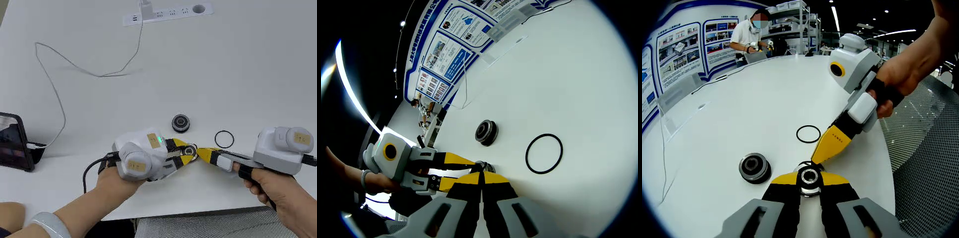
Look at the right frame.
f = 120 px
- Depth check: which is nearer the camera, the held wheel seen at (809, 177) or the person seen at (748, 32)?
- It looks like the held wheel is nearer.
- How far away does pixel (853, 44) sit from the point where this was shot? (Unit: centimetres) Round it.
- Somewhere near 12 cm.
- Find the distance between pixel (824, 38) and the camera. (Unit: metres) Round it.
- I'd estimate 4.63 m.
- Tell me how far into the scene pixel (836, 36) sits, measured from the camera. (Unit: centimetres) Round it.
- 450 cm from the camera.
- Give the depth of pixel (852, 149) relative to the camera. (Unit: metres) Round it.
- Roughly 0.17 m from the viewpoint.
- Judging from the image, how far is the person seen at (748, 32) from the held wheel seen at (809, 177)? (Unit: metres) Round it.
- Approximately 1.64 m.
